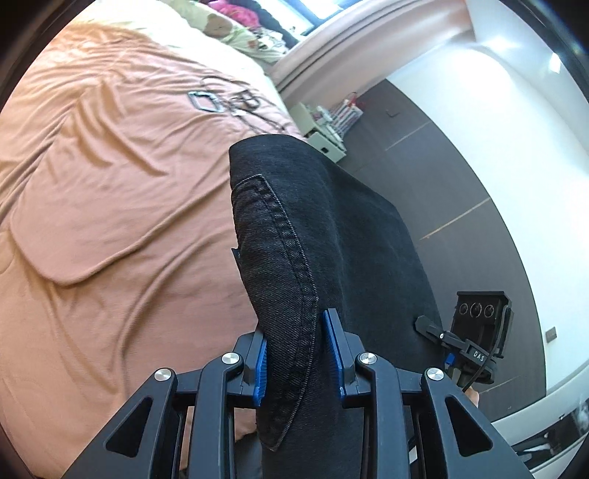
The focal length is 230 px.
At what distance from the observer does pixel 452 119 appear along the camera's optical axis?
109.3cm

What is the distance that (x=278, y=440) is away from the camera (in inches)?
3.32

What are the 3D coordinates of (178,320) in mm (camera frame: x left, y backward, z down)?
(141, -236, 77)

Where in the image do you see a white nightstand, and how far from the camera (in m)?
(324, 136), 1.414 m

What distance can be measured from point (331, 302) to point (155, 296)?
21.1cm

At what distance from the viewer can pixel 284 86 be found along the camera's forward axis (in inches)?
50.21

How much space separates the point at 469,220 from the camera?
106.1 cm

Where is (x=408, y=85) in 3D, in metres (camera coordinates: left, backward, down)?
(-0.922, -1.285, -1.397)

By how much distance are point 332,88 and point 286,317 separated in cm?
183.3

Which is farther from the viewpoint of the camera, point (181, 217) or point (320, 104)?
point (320, 104)

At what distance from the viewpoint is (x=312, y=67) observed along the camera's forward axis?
115.9 centimetres

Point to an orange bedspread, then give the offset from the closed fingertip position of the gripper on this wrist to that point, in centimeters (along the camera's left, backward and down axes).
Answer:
(110, 192), offset (25.6, -9.3, -12.2)

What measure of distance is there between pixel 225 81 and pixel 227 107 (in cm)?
21.4

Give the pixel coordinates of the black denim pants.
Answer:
(324, 236)

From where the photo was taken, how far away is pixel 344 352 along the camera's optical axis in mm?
84

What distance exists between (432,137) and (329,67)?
883 mm

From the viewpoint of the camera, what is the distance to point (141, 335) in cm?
19.1

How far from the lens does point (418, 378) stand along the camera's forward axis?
0.228ft

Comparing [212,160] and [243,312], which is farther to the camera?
[212,160]
